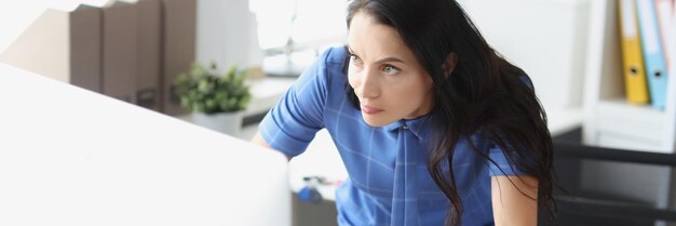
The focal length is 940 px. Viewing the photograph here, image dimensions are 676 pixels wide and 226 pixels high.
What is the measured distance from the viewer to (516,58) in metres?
3.04

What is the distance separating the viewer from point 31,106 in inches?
29.8

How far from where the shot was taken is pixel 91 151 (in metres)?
0.70

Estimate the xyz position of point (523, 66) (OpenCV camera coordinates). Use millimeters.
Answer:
(603, -151, 3053)

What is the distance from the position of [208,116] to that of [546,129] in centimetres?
136

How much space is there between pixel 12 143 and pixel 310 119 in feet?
2.21

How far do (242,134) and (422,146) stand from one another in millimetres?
1300

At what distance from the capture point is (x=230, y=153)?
643 millimetres

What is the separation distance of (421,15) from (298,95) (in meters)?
0.33

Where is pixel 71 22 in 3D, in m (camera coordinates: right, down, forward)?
(-0.65, -0.22, 2.29)

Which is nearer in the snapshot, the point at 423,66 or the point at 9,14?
the point at 423,66

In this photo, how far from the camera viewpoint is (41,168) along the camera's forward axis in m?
0.72

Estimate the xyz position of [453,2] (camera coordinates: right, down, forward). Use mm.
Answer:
(137, -131, 1118)

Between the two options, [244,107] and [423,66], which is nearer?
[423,66]

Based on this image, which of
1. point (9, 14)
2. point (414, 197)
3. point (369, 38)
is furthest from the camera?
point (9, 14)

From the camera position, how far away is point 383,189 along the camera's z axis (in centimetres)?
139

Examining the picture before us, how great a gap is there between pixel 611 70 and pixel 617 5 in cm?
21

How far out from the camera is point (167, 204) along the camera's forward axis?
2.15 ft

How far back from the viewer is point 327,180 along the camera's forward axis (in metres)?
1.94

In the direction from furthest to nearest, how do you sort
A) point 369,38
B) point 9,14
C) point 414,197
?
point 9,14
point 414,197
point 369,38

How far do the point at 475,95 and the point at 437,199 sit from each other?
0.78 ft

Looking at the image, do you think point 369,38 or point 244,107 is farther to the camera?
point 244,107

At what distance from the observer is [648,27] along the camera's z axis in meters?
2.71
